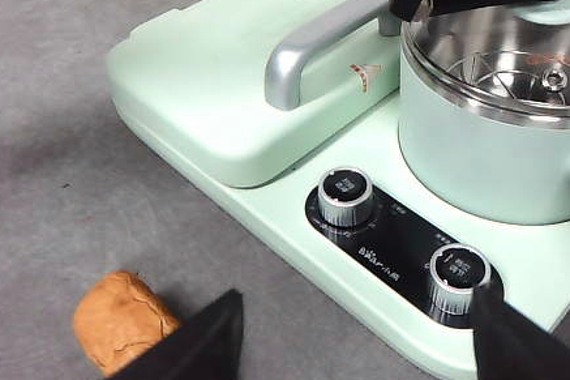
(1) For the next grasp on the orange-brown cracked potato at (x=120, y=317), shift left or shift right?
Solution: left
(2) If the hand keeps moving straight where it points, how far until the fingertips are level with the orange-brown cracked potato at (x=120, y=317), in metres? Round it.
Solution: 0.17
